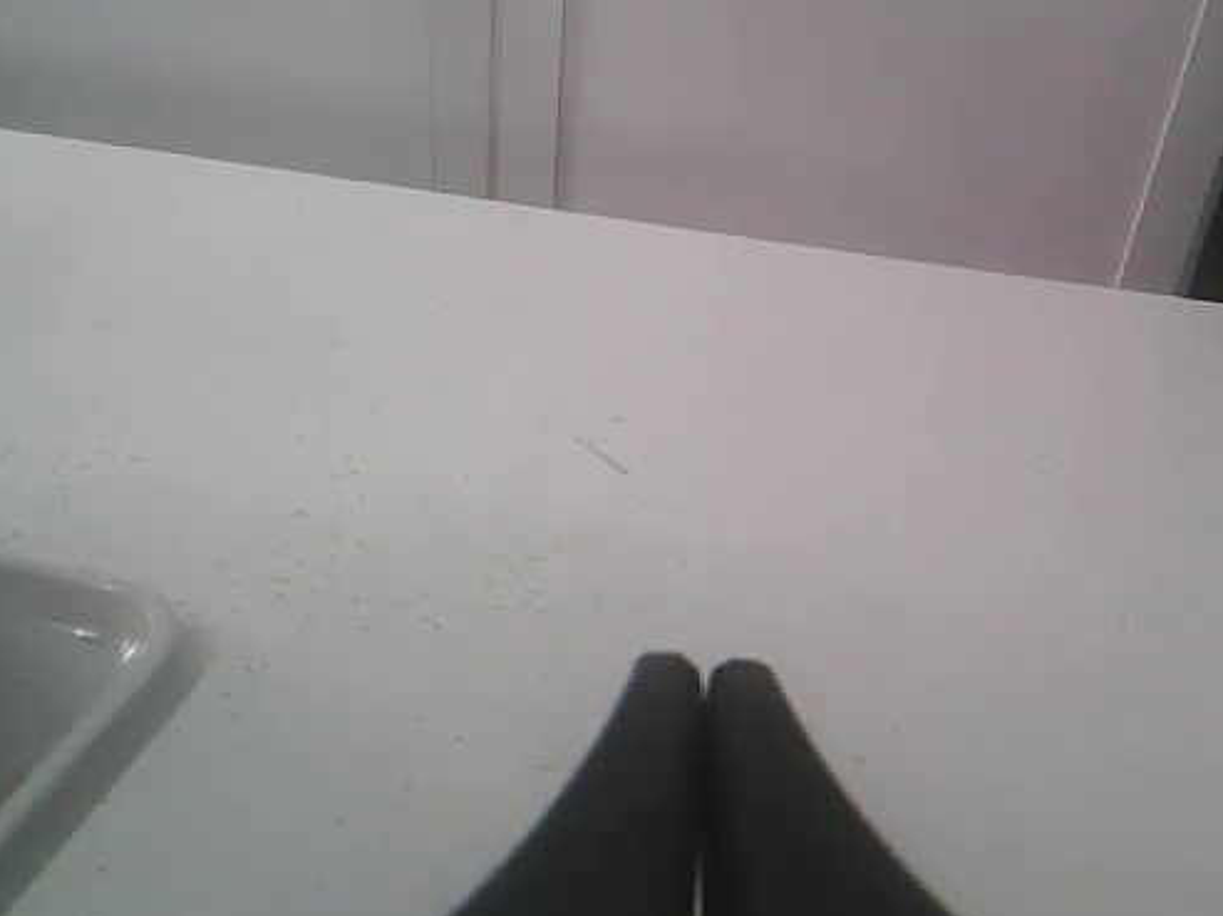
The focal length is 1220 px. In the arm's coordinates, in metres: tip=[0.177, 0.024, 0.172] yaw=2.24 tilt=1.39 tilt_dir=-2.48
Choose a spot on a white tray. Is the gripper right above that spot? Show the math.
White tray: at (50, 659)
Spot straight below the gripper: below the image
Gap right in the image ≈ -0.183 m
Gap up in the image ≈ 0.198 m
Image right, in the arm's axes = (cos(yaw), sin(yaw)) = (cos(2.24), sin(2.24)) = (-0.620, 0.784)
Image up, in the arm's axes = (-sin(yaw), cos(yaw)) = (-0.784, -0.620)
Move = gap right × image right + gap up × image up = -0.183 × (-0.620, 0.784) + 0.198 × (-0.784, -0.620) = (-0.042, -0.266) m
New position = tip + move = (0.177, 0.024) + (-0.042, -0.266) = (0.135, -0.242) m
Length of the move = √((-0.042)² + (-0.266)²) = 0.269 m
Lined up (within 0.02 m)? 0.269 ≥ 0.02, so no
